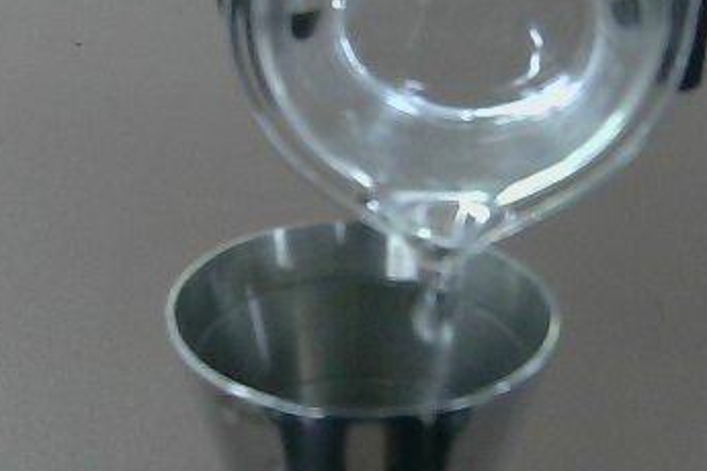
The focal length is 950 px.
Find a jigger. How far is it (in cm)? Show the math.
Location: (359, 396)
Edges: (205, 411), (519, 411)
Span in pixels = 519 - 205 = 314 px
True span ~ 5.3 cm
Depth = focal length * true span / span in pixels = 950 * 5.3 / 314 = 16.0 cm
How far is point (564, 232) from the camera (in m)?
0.358
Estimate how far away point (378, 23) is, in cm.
13.1
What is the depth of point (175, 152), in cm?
40.6
